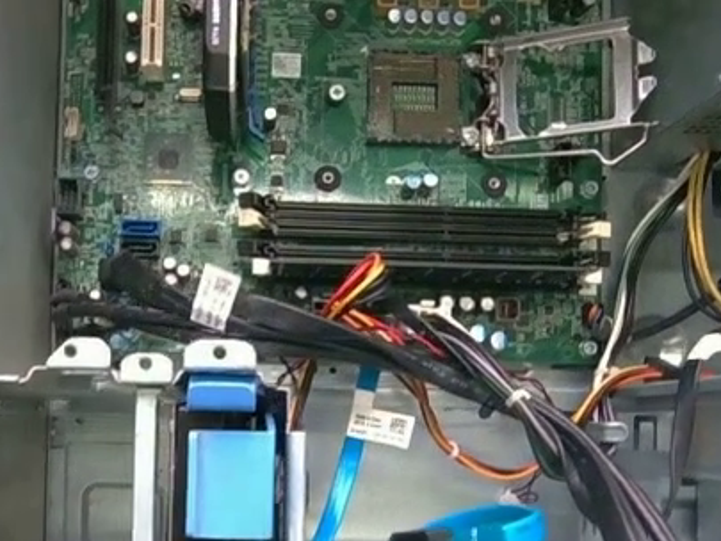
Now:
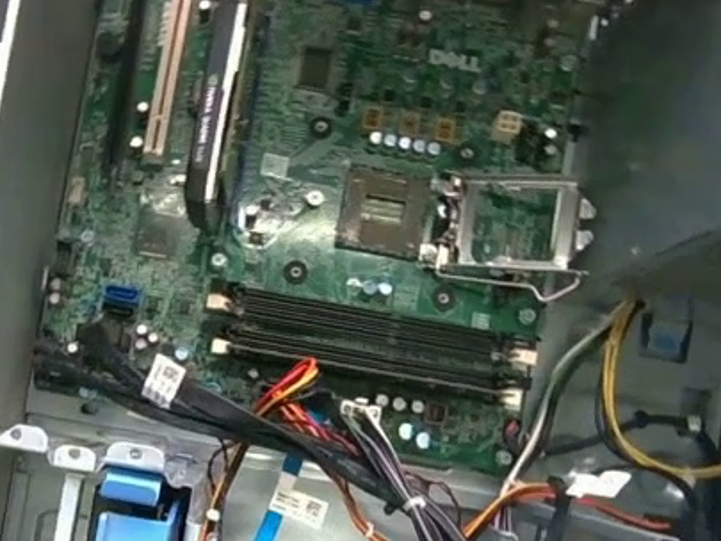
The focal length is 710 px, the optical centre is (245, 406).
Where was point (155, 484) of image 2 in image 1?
[250, 386]
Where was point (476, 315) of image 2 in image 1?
[532, 197]
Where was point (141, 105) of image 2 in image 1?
[130, 16]
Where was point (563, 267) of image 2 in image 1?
[627, 122]
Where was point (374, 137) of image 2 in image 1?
[393, 16]
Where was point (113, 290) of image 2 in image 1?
[130, 226]
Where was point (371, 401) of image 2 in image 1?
[436, 303]
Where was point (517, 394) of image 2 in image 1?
[598, 270]
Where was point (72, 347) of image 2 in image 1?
[94, 294]
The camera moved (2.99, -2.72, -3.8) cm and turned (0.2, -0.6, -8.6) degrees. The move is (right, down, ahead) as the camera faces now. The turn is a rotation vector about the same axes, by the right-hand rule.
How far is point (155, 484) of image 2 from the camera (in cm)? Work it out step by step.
Same point in image 1: (250, 386)
Lens distortion: small
Without the rotation = (250, 386) rotated by (-0.2, 0.6, 8.6) degrees = (260, 390)
Parallax in x = 260 − 155 = 105 px
Pixels from centre = 260 − 245 = 15 px
Depth = (focal length × move right − pixels from centre × move ahead) ÷ parallax = (710 × 2.99 − 15 × (-3.8)) ÷ 105 = (2122.9 − (-57)) ÷ 105 = 2179.9 ÷ 105 = 20.8 cm
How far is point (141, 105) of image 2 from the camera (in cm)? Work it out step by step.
Same point in image 1: (130, 16)
Lens distortion: small
Without the rotation = (130, 16) rotated by (-0.2, 0.6, 8.6) degrees = (197, 7)
Parallax in y = 7 − 105 = -98 px
Pixels from centre = 7 − 406 = -399 px
Depth = (focal length × move down − pixels from centre × move ahead) ÷ parallax = (710 × (-2.72) − (-399) × (-3.8)) ÷ (-98) = (-1931.2 − 1516.2) ÷ (-98) = -3447.4 ÷ (-98) = 35.2 cm
